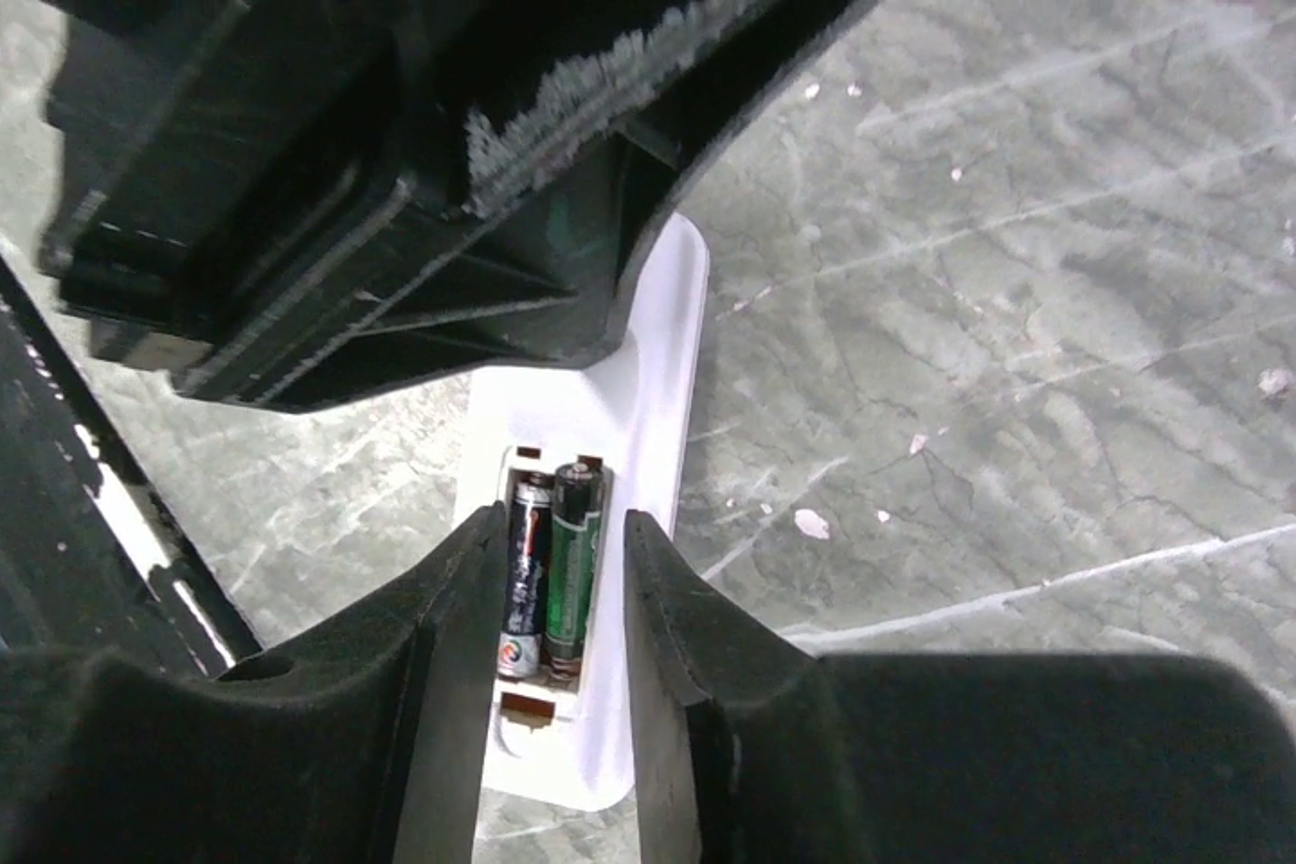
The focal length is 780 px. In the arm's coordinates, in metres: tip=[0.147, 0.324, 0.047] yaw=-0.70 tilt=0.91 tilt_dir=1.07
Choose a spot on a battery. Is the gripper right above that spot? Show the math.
Battery: at (580, 481)
Where the gripper would land: (582, 518)
Gap right in the picture ≈ -0.001 m
Gap up in the picture ≈ 0.009 m
Picture right, in the arm's axes = (cos(yaw), sin(yaw)) = (cos(-0.70), sin(-0.70)) = (0.765, -0.644)
Picture up, in the arm's axes = (-sin(yaw), cos(yaw)) = (0.644, 0.765)
Move = gap right × picture right + gap up × picture up = -0.001 × (0.765, -0.644) + 0.009 × (0.644, 0.765) = (0.005, 0.008) m
Target = tip + move = (0.147, 0.324) + (0.005, 0.008) = (0.152, 0.332) m
Distance to move = √(0.005² + 0.008²) = 0.009 m
Lined up (within 0.02 m)? 0.009 < 0.02, so yes
